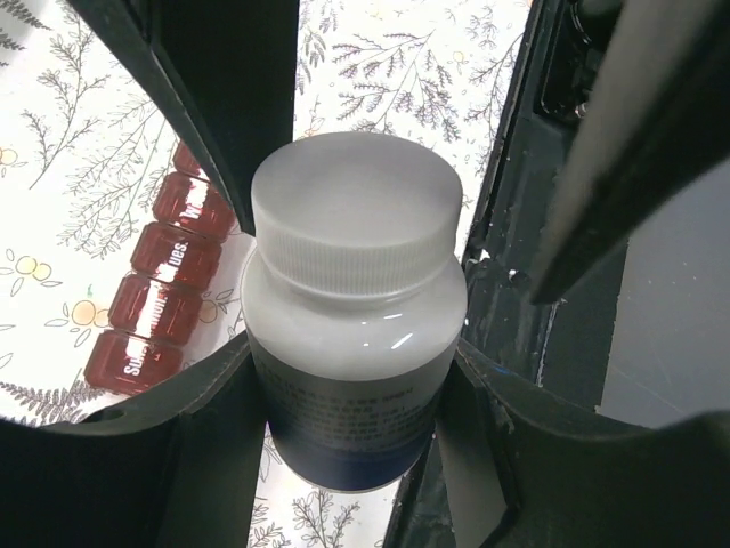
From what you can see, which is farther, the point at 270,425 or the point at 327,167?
the point at 270,425

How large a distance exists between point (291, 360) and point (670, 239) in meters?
0.387

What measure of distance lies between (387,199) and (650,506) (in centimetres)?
5.6

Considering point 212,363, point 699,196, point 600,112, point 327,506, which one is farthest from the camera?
point 699,196

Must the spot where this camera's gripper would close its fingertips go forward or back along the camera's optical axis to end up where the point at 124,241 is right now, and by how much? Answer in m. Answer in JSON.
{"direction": "forward", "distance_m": 0.091}

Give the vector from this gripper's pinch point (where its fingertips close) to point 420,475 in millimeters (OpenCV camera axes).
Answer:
(40, 101, 121)

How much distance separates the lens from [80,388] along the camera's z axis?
223 millimetres

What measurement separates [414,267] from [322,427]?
45 mm

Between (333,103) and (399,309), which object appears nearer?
(399,309)

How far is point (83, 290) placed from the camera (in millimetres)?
231

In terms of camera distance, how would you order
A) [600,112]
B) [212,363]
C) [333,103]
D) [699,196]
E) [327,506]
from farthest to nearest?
1. [699,196]
2. [333,103]
3. [327,506]
4. [212,363]
5. [600,112]

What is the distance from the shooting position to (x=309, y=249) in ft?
0.237

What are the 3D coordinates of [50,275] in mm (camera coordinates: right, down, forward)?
(-157, -1, 227)

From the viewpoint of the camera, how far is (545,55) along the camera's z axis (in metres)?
0.349

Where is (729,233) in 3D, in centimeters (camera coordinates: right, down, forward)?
(32.3, -3.9, 38.2)

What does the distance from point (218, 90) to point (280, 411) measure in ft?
0.229

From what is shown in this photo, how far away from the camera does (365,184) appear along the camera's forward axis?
81mm

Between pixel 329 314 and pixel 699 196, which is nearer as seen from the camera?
pixel 329 314

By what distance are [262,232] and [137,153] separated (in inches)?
8.26

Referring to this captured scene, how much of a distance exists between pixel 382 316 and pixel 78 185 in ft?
0.741

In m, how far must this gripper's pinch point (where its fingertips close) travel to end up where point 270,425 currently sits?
0.042

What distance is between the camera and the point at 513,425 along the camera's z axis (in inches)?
2.71

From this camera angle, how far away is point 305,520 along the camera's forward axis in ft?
0.804

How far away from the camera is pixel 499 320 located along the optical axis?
304 millimetres

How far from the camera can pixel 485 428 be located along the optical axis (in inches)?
3.23

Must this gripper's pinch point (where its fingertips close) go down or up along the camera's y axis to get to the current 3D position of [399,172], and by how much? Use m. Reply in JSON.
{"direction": "up", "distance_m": 0.038}

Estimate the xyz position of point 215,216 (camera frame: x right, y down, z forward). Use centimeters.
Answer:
(-7.4, -3.2, 23.4)
